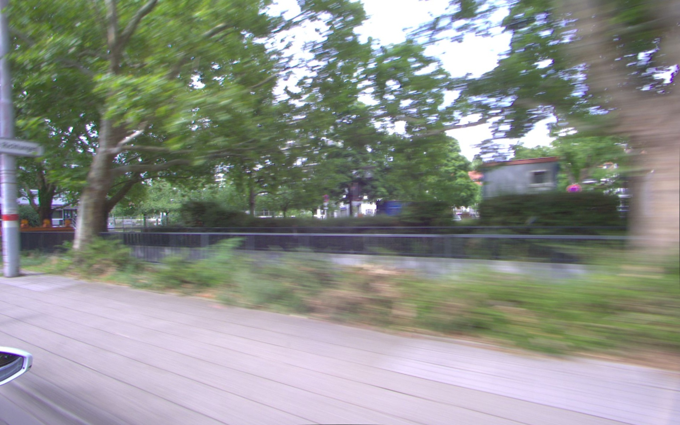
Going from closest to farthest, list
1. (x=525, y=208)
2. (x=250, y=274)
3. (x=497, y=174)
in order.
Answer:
1. (x=250, y=274)
2. (x=525, y=208)
3. (x=497, y=174)

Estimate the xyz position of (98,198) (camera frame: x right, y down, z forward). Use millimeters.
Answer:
(-6351, -522, 9133)

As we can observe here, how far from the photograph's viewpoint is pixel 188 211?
58.1ft

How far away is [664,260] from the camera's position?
3210 millimetres

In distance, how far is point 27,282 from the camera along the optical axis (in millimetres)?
7355

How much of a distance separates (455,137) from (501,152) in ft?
8.30

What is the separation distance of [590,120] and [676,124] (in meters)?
1.23

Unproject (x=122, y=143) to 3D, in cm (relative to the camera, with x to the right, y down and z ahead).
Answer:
(-564, -187, 900)

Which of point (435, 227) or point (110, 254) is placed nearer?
point (110, 254)

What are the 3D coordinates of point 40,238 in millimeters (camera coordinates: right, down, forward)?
(-11695, 729, 13543)

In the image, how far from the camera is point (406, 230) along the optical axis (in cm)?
1190

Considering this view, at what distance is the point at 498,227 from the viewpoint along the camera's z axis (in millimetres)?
10116

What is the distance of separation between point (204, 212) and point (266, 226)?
15.7 ft

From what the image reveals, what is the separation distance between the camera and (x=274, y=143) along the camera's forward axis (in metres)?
13.3

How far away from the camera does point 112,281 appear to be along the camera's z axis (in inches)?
290

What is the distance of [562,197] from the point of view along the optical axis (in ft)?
30.6

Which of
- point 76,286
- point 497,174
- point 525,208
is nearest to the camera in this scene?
point 76,286

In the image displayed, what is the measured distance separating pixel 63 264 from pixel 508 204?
1264 cm

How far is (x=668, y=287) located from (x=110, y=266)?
9.81 metres

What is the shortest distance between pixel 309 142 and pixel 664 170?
10.1m

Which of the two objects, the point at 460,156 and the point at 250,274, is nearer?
the point at 250,274

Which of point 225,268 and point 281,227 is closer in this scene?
point 225,268

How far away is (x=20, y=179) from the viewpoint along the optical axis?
1915 centimetres
